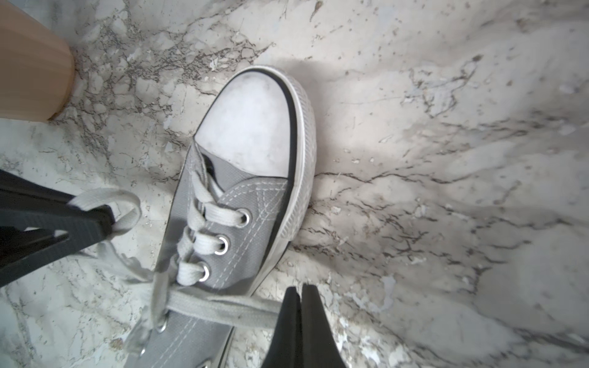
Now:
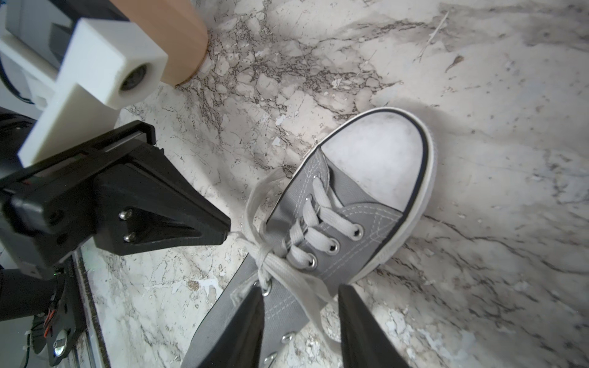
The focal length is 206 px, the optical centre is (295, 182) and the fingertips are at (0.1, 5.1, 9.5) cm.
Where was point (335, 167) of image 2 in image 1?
[207, 153]
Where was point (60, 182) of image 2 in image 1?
out of view
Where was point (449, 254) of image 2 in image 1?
[354, 204]
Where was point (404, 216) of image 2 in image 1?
[290, 181]
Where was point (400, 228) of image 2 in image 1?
[292, 195]
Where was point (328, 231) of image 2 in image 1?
[213, 229]
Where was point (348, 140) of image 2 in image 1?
[214, 118]
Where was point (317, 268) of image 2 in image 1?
[212, 275]
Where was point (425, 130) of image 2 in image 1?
[285, 80]
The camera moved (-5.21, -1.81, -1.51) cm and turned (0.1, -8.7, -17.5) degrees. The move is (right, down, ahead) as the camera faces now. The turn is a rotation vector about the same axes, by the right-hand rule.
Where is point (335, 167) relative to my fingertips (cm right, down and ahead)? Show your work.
Match in image 1: (207, 153)
Lens distortion: small
Without the rotation = (207, 153) rotated by (-0.1, 8.7, 17.5) degrees = (253, 135)
Disparity in x = 253 − 335 = -82 px
Pixels from centre = 253 − 295 = -42 px
Depth = (focal length × move right − pixels from centre × move ahead) / disparity = (206 × (-5.21) − (-42) × (-1.51)) / (-82) = (-1073.26 − 63.42) / (-82) = -1136.68 / (-82) = 13.9 cm
Right of the camera = (x − centre x) × depth / focal length = (335 − 295) × 13.9 / 206 = 2.7 cm
Down from the camera = (y − centre y) × depth / focal length = (167 − 182) × 13.9 / 206 = -1.0 cm
From the fingertips = (right, down, depth) − fingertips = (2.7, -1.0, 13.9) − (0.1, 5.1, 9.5) = (2.6, -6.1, 4.4) cm
Between the fingers? no
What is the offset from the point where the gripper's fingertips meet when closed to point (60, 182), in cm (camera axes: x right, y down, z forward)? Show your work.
Match in image 1: out of view, so can't triangulate
Depth by eye ≈ 10.4 cm
Right of the camera = (x − centre x) × depth / focal length = (60 − 295) × 10.4 / 206 = -11.9 cm
Down from the camera = (y − centre y) × depth / focal length = (182 − 182) × 10.4 / 206 = 0.0 cm
From the fingertips = (right, down, depth) − fingertips = (-11.9, 0.0, 10.4) − (0.1, 5.1, 9.5) = (-12.0, -5.1, 0.9) cm
Between the fingers? no
